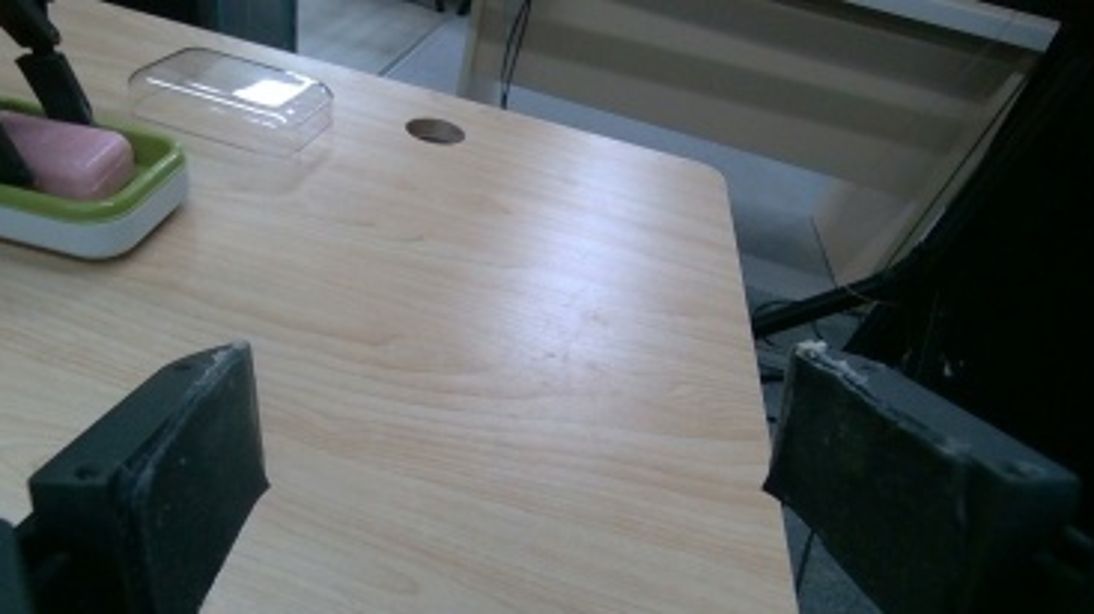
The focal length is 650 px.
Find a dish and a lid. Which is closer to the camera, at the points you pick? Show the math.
Dish: pixel (43, 210), depth: about 31.1 cm
Lid: pixel (231, 96), depth: about 44.9 cm
Comparison: 31.1 < 44.9
Answer: dish
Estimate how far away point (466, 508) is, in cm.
26.3
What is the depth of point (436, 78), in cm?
241.6
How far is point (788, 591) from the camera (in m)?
0.26
